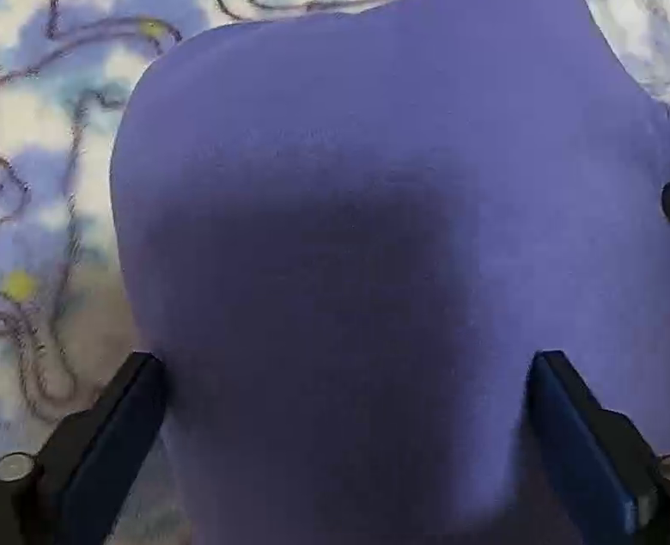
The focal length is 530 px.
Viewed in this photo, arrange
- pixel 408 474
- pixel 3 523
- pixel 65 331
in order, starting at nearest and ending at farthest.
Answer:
pixel 3 523
pixel 408 474
pixel 65 331

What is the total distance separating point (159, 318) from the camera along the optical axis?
0.12 m

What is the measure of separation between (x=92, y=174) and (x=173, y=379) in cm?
9.9

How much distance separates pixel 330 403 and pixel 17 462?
0.202 feet

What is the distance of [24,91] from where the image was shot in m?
0.17

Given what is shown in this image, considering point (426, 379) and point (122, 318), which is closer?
point (426, 379)

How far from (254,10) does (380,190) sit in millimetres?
145

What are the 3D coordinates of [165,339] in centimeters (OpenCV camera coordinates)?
(-4.0, 1.6, 12.0)

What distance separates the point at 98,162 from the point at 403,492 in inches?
6.01

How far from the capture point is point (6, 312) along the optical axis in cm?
16.1

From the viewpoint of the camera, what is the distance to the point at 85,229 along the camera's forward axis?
0.571ft

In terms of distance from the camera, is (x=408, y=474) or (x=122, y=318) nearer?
(x=408, y=474)

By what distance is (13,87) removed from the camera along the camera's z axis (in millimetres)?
173

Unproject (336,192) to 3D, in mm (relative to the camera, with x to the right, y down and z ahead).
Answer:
(0, -17, 110)

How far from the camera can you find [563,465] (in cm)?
9.3

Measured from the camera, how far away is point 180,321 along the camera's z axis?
0.12 metres

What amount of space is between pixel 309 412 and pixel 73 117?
0.15 meters

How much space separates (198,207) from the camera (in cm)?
11.4

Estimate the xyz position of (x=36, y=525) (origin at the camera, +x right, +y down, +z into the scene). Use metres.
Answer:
(-0.045, 0.040, 0.065)

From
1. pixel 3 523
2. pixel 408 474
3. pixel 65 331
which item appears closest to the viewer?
pixel 3 523

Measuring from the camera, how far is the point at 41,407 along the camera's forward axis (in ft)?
0.52

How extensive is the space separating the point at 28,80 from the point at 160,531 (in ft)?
0.58

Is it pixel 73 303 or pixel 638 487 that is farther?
pixel 73 303
